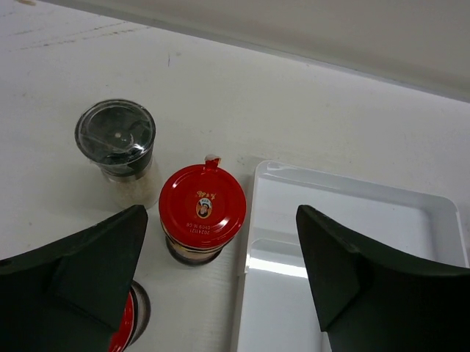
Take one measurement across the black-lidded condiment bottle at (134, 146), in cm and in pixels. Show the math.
Real span ≈ 5.2 cm
Opposite edges: (101, 169), (155, 133)
Span in the image = sqrt((155 - 101)^2 + (169 - 133)^2) = 65 px
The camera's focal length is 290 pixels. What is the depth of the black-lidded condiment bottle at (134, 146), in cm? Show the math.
Depth = focal length * real span / span in the image = 290 * 5.2 / 65 = 23.2 cm
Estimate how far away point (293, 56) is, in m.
0.480
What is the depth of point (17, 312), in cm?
6.1
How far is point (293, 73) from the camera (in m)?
0.465
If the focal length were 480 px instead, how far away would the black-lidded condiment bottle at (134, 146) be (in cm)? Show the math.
Depth = focal length * real span / span in the image = 480 * 5.2 / 65 = 38.4 cm
